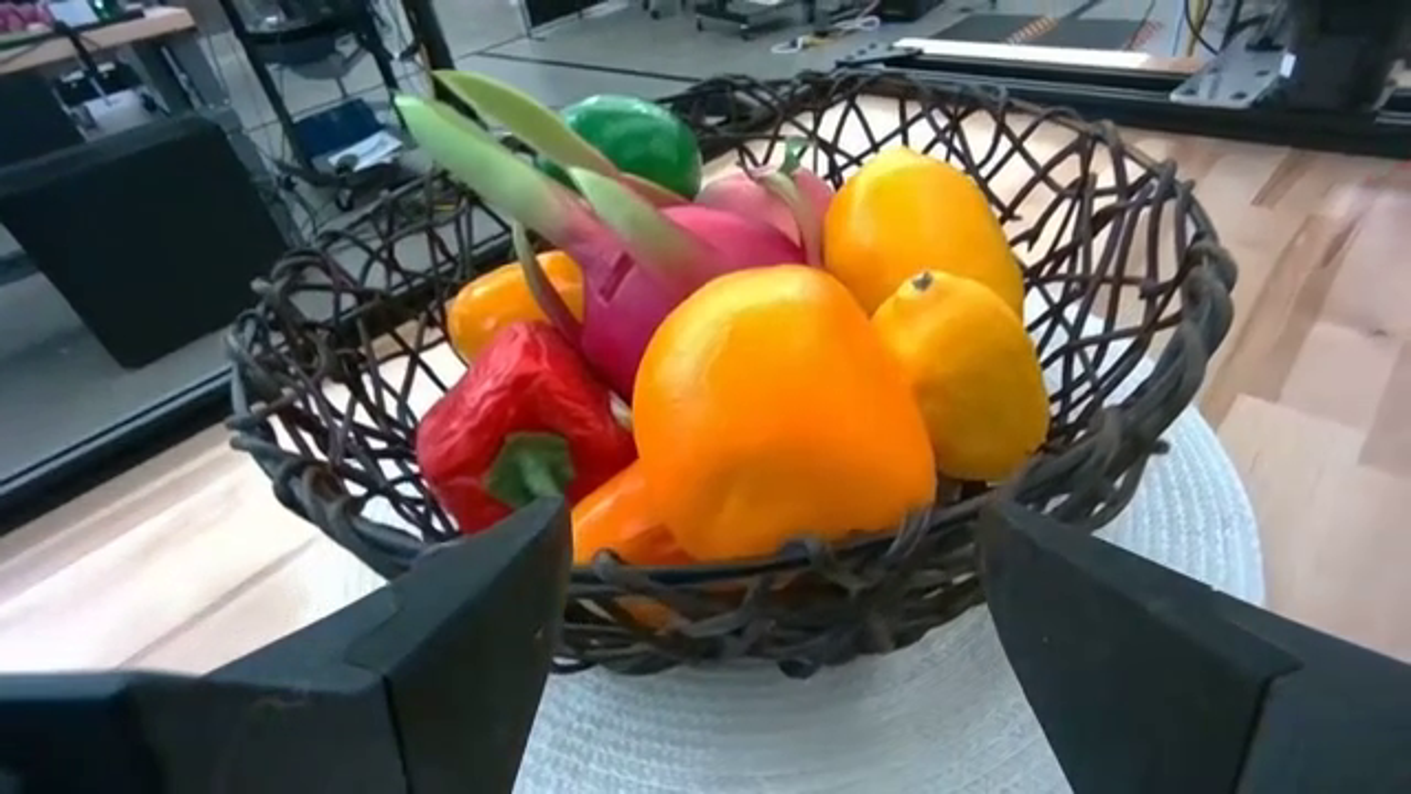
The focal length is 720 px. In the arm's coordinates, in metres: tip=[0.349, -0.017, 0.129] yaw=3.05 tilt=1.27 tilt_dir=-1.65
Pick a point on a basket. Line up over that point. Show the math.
Basket: at (777, 612)
Going straight down, the gripper lands: below the picture
Error right in the picture ≈ 0.000 m
Error up in the picture ≈ 0.017 m
Picture right, in the arm's axes = (cos(yaw), sin(yaw)) = (cos(3.05), sin(3.05)) = (-0.996, 0.091)
Picture up, in the arm's axes = (-sin(yaw), cos(yaw)) = (-0.091, -0.996)
Move = error right · picture right + error up · picture up = 0.000 · (-0.996, 0.091) + 0.017 · (-0.091, -0.996) = (-0.002, -0.017) m
Goal = tip + move = (0.349, -0.017) + (-0.002, -0.017) = (0.347, -0.034) m
Length of the move = √((-0.002)² + (-0.017)²) = 0.017 m
Lined up before the move (within 0.02 m)? 0.017 < 0.02, so yes
